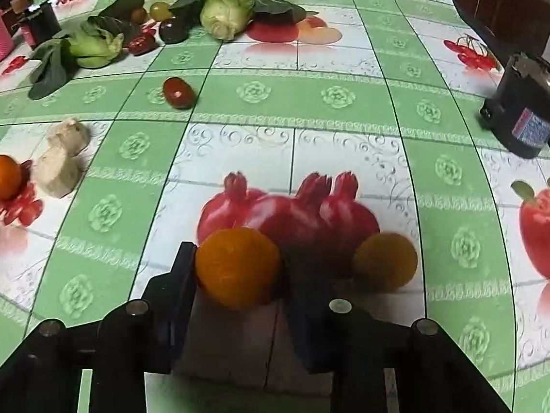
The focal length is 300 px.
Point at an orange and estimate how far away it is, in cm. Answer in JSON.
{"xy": [238, 266], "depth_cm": 9.7}
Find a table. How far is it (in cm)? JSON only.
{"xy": [325, 93], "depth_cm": 19.2}
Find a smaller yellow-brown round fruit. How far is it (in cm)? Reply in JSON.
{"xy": [386, 260], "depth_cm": 10.1}
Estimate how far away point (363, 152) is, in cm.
15.9
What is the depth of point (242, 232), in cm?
10.8
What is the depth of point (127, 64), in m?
0.25
